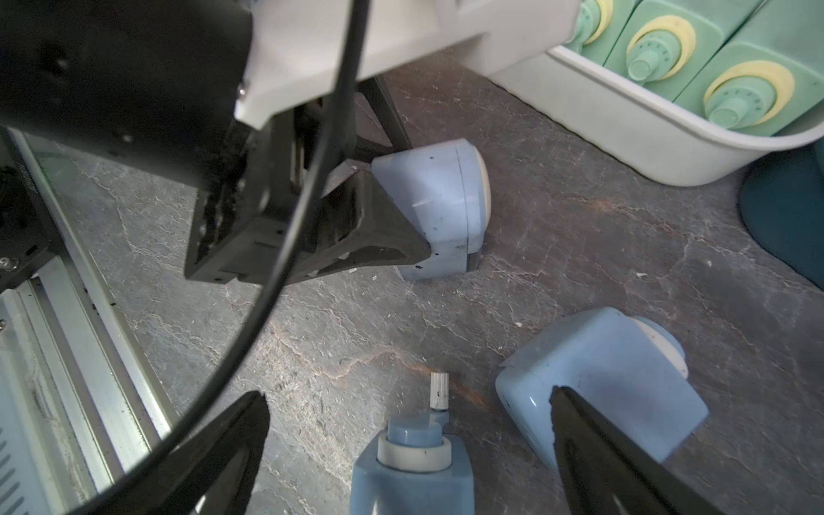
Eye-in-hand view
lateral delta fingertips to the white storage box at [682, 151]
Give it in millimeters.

179 right

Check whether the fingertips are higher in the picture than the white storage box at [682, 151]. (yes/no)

no

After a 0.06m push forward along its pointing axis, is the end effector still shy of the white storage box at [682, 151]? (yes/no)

yes

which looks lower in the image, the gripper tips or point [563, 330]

the gripper tips

